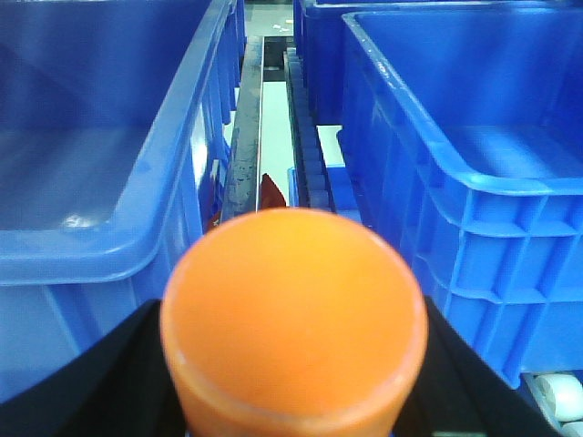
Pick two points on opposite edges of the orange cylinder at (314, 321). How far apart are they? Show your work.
Real span ≈ 4.6 cm
Opposite edges: (160, 321), (427, 321)
Span in the image = 427 - 160 = 267 px
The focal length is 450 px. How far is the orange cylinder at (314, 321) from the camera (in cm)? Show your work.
Depth = focal length · real span / span in the image = 450 · 4.6 / 267 = 7.8 cm
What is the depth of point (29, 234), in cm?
16.7
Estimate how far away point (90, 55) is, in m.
0.541
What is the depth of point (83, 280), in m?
0.163
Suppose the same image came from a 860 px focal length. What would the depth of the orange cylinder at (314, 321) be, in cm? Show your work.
Depth = focal length · real span / span in the image = 860 · 4.6 / 267 = 14.8 cm
